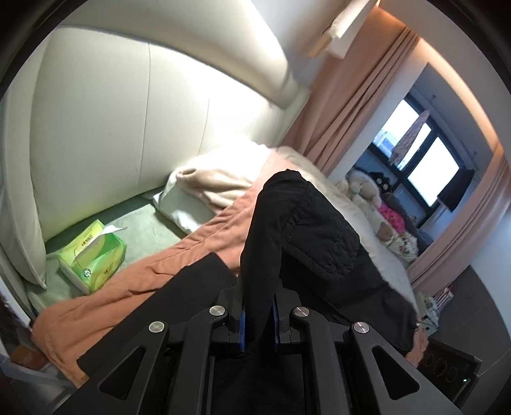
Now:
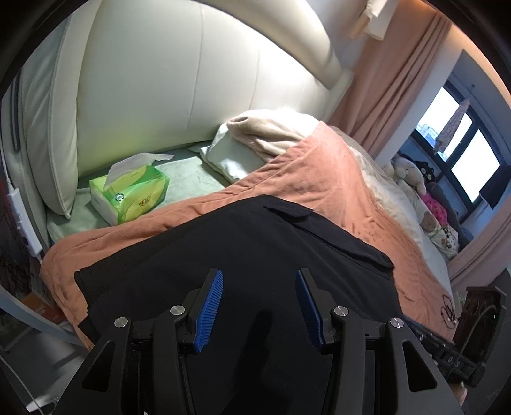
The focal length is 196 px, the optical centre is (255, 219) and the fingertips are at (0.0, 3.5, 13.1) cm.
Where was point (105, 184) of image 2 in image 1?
[73, 261]
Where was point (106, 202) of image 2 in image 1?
[76, 275]
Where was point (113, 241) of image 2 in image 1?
[89, 310]
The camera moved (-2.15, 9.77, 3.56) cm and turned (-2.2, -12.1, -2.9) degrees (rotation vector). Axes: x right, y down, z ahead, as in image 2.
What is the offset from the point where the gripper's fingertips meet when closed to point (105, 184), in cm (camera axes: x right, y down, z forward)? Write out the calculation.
Match in image 1: (73, 261)
Lens distortion: too large to triangulate
Depth ≈ 22.7 cm
Right of the camera ≈ -22.3 cm
Down from the camera ≈ -5.2 cm
Offset = (right, down, depth) - fingertips = (-22.3, -5.2, 22.7) - (0.0, 3.5, 13.1) = (-22.3, -8.7, 9.6) cm
If I closed now, would that point be between the fingertips? no
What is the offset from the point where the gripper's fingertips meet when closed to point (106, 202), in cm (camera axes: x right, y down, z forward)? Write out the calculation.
Match in image 1: (76, 275)
Lens distortion: too large to triangulate
Depth ≈ 23.4 cm
Right of the camera ≈ -22.5 cm
Down from the camera ≈ -2.5 cm
Offset = (right, down, depth) - fingertips = (-22.5, -2.5, 23.4) - (0.0, 3.5, 13.1) = (-22.5, -6.0, 10.3) cm
If I closed now, would that point be between the fingertips? no
